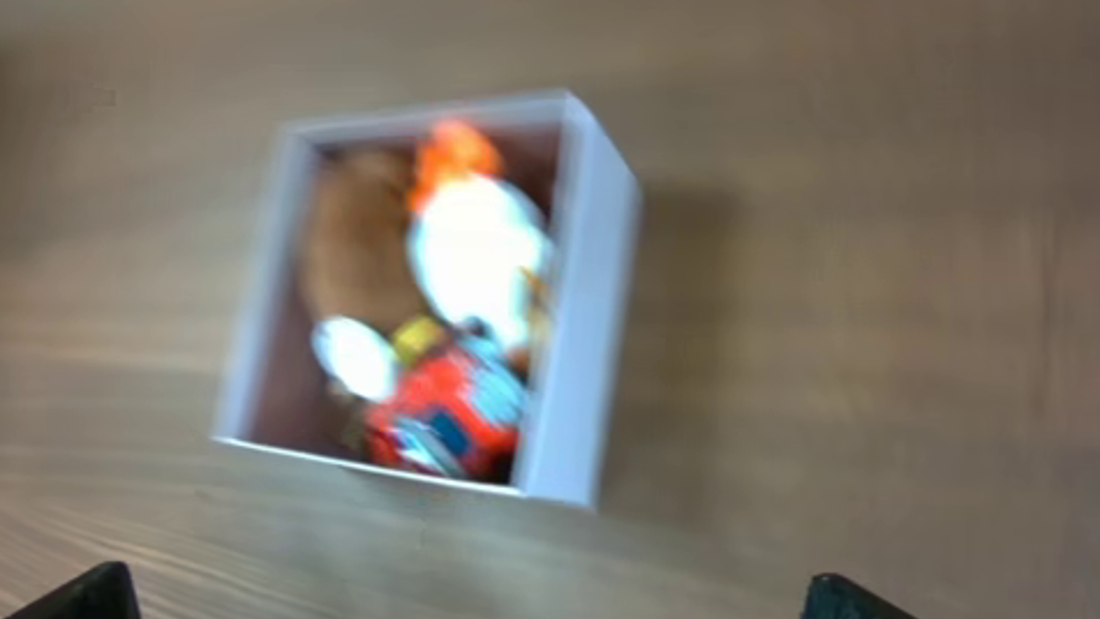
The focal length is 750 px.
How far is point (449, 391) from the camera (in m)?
0.355
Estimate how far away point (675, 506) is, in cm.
38.1
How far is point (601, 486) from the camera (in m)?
0.401
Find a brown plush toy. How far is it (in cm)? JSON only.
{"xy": [359, 285], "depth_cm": 41.4}
